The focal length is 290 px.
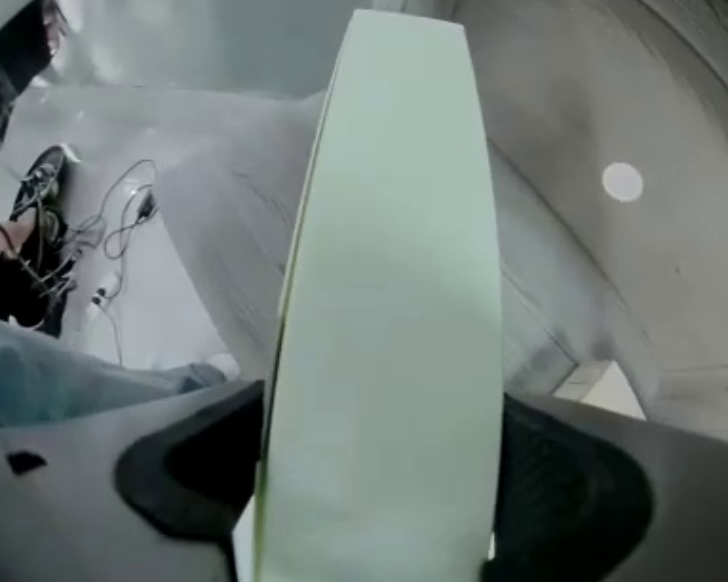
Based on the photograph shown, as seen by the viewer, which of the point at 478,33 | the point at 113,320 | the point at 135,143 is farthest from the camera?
the point at 135,143

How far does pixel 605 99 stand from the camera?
0.677ft

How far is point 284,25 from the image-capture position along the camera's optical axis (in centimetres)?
109.7

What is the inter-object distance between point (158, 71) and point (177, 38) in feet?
0.720

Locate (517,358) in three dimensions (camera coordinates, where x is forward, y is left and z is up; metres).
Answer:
(0.318, -0.183, -0.085)

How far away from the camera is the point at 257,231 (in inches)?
12.80

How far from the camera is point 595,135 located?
9.60 inches

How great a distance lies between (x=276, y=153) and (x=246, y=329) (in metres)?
0.230

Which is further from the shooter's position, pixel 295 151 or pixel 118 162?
pixel 118 162

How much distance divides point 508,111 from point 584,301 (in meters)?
0.286

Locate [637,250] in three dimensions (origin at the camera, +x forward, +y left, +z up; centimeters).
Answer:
(28.2, -35.5, 4.2)

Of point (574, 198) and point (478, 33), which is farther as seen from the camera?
point (574, 198)

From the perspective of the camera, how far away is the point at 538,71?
0.245 m

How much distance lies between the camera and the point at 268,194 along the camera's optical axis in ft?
1.098

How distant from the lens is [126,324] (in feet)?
3.066

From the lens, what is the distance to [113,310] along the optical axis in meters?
0.938

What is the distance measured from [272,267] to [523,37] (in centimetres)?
40.3

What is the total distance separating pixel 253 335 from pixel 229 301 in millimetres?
48

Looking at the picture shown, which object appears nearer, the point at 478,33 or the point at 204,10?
the point at 478,33

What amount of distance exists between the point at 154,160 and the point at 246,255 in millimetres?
1223

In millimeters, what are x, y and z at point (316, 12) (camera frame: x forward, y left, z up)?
(1089, 270, 1454)

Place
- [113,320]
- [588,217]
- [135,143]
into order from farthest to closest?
[135,143]
[113,320]
[588,217]

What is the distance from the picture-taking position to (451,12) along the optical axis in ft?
0.867
